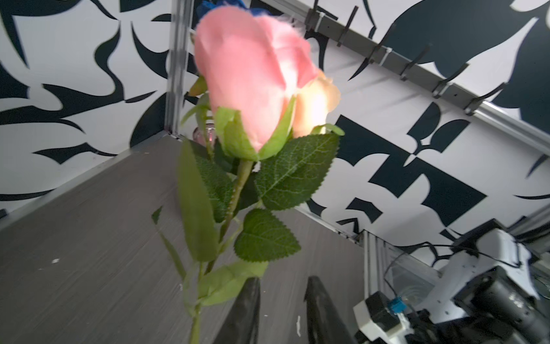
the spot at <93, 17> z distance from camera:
40.6 cm
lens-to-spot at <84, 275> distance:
39.4 cm
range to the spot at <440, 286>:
43.7 cm
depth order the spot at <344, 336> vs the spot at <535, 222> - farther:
The spot at <535, 222>
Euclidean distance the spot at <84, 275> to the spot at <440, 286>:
67.0 cm
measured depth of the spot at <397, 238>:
70.1 cm
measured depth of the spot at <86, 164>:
53.4 cm
